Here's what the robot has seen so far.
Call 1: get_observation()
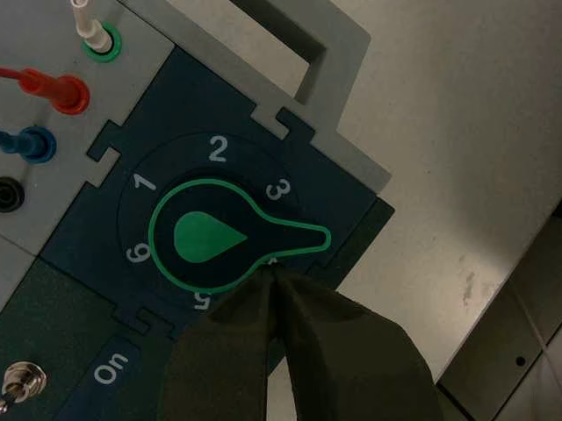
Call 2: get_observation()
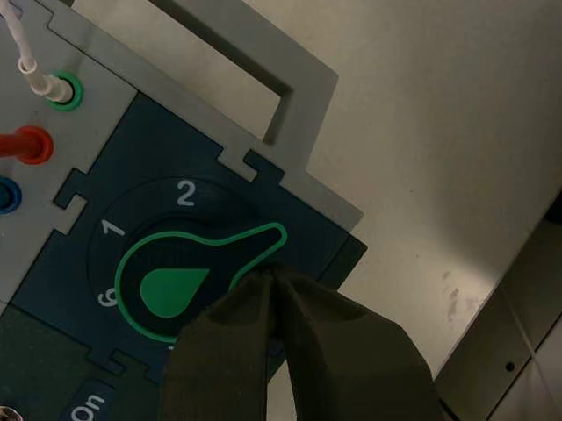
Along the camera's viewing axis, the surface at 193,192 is 145mm out.
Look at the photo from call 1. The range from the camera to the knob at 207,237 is 132mm.
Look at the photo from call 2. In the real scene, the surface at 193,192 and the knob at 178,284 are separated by 36mm, point to point.
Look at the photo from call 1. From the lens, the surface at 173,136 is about 144mm away.
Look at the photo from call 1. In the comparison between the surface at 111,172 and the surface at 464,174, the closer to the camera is the surface at 111,172.
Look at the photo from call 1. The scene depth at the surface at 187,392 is 68mm.
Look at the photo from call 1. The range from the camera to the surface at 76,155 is 139mm.
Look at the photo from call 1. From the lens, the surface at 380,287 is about 265mm away.
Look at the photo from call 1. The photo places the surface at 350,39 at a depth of 149mm.
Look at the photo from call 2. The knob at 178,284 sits 130mm from the camera.
